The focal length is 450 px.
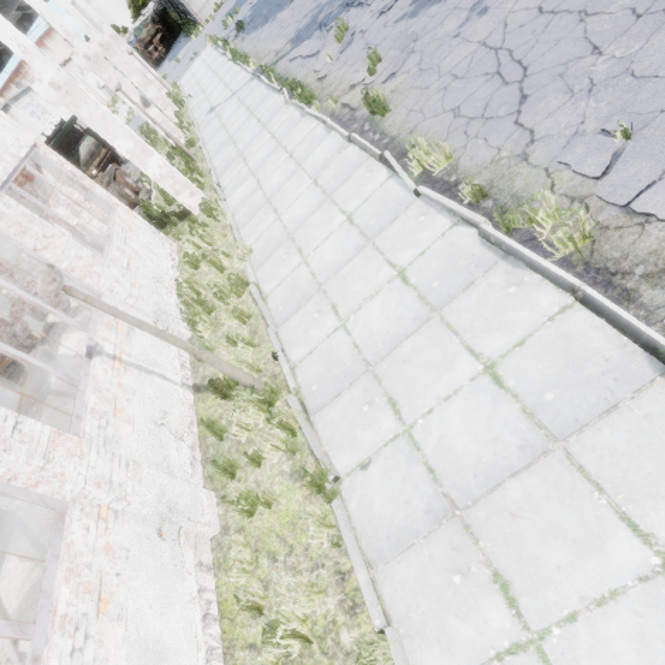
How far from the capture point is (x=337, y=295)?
6.68 metres

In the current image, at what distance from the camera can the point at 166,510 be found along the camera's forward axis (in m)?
5.16

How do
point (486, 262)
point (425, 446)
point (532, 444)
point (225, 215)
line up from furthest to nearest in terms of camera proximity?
1. point (225, 215)
2. point (486, 262)
3. point (425, 446)
4. point (532, 444)

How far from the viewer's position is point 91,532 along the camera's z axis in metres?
4.39

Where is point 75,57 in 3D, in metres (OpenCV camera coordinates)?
(-9.11, -9.70, 15.41)

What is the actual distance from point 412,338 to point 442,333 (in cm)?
37

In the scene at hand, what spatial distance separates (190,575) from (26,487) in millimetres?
2071

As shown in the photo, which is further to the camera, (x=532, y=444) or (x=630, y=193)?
(x=630, y=193)

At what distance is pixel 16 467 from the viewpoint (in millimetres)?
4071

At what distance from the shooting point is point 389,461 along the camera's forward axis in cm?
464

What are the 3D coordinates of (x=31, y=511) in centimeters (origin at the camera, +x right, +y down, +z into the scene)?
(-320, 191, 445)

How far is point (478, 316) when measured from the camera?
4985mm

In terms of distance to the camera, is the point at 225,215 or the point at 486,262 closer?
the point at 486,262

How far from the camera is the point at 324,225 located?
7.99 m

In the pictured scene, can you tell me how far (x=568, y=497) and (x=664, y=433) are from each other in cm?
79

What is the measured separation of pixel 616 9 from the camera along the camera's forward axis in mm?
6204

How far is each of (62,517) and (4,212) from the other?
16.7 feet

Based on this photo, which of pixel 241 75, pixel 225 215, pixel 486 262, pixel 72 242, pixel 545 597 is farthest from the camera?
pixel 241 75

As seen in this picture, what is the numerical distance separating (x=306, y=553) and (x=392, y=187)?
540cm

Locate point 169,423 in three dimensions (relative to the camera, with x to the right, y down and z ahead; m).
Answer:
(-2.53, 1.41, 6.69)

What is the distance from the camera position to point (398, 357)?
537 centimetres

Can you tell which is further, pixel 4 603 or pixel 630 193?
pixel 4 603

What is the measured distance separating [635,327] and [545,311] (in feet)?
2.67
